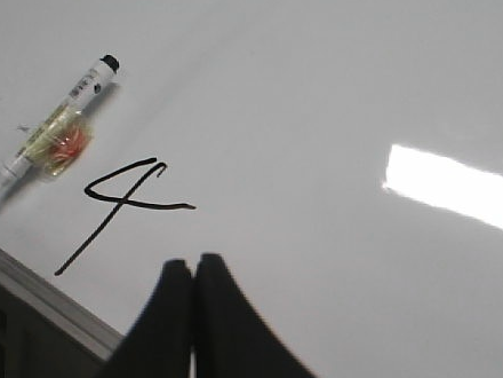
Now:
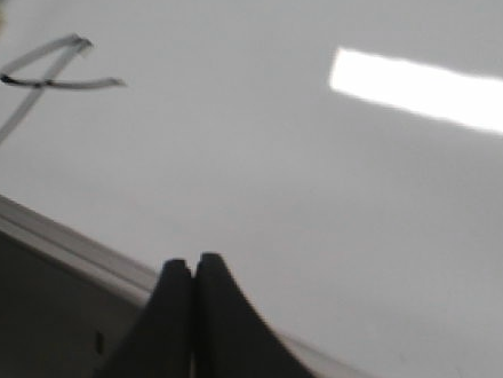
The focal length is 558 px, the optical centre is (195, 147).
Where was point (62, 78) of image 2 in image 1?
[139, 197]
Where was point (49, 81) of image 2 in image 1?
[128, 199]
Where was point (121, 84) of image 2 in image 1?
[190, 206]
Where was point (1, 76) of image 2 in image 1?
[86, 190]
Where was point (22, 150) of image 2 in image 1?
[99, 260]
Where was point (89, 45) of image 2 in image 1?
[164, 166]
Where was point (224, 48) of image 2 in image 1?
[287, 181]
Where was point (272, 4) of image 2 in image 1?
[332, 143]
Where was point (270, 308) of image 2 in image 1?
out of view
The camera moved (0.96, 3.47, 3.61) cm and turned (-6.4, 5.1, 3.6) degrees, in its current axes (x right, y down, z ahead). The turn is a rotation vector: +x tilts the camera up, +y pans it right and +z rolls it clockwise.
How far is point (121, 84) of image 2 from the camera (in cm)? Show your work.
Same point in image 1: (190, 206)
Lens distortion: small
Without the rotation = (190, 206) rotated by (6.4, -5.1, -3.6) degrees = (142, 145)
Disparity in y = 145 - 84 = 61 px
Pixels from centre = 145 - 147 = -2 px
Depth = (focal length * move down - pixels from centre * move ahead) / disparity = (558 * 3.47 - (-2) * 3.61) / 61 = (1936.26 - (-7.22)) / 61 = 1943.48 / 61 = 31.9 cm
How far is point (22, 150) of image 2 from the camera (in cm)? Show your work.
Same point in image 1: (99, 260)
Lens distortion: small
Without the rotation = (99, 260) rotated by (6.4, -5.1, -3.6) degrees = (54, 205)
Disparity in y = 205 - 150 = 55 px
Pixels from centre = 205 - 147 = 58 px
Depth = (focal length * move down - pixels from centre * move ahead) / disparity = (558 * 3.47 - 58 * 3.61) / 55 = (1936.26 - 209.38) / 55 = 1726.88 / 55 = 31.4 cm
